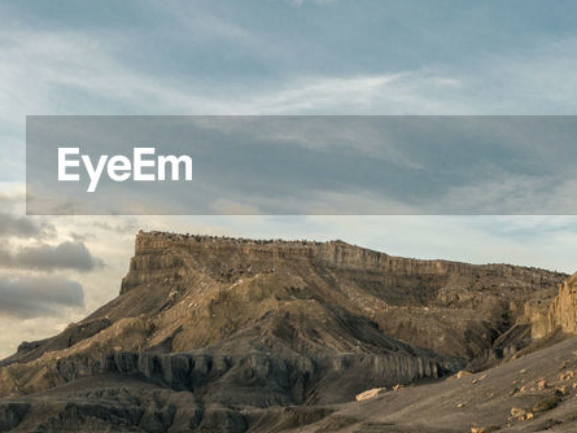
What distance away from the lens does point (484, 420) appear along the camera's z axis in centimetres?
4875

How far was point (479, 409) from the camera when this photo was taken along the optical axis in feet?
170

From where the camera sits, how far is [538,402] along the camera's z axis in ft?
157

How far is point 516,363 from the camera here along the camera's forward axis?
207 ft

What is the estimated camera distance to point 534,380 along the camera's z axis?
54771mm

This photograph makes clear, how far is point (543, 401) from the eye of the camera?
47.2 meters

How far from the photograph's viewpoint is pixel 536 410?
46.5 meters
